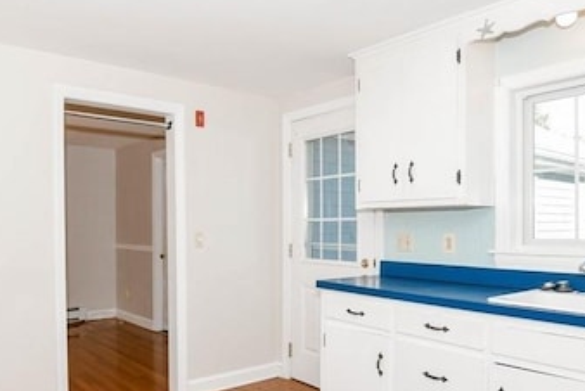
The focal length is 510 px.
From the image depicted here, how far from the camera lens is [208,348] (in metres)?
3.64

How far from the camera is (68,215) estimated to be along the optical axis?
622cm

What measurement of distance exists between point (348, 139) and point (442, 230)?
41.6 inches

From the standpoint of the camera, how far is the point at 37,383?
2796 millimetres

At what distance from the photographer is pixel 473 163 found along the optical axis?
2738mm

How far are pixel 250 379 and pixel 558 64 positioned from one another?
9.45ft

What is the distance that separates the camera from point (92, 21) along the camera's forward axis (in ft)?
8.38

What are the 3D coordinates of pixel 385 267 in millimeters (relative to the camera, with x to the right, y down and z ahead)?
(583, 472, 3338)

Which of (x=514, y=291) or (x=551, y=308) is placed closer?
(x=551, y=308)

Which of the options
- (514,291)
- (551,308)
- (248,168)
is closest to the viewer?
(551,308)

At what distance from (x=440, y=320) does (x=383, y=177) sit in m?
0.94

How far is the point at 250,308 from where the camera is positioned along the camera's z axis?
393 cm

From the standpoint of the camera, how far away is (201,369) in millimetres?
3583

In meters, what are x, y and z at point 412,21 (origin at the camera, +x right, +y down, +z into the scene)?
(0.59, -0.88, 2.75)

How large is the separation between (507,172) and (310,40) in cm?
128

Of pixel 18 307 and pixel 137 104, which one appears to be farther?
pixel 137 104

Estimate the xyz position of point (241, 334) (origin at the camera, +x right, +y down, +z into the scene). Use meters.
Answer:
(-0.41, 1.09, 3.86)

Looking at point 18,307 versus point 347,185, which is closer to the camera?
point 18,307

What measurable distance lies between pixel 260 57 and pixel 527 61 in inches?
57.7

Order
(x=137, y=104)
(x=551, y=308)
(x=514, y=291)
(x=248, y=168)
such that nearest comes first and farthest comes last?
(x=551, y=308), (x=514, y=291), (x=137, y=104), (x=248, y=168)

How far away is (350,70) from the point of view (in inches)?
140

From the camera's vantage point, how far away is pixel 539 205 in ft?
9.24

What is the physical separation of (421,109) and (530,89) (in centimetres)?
54
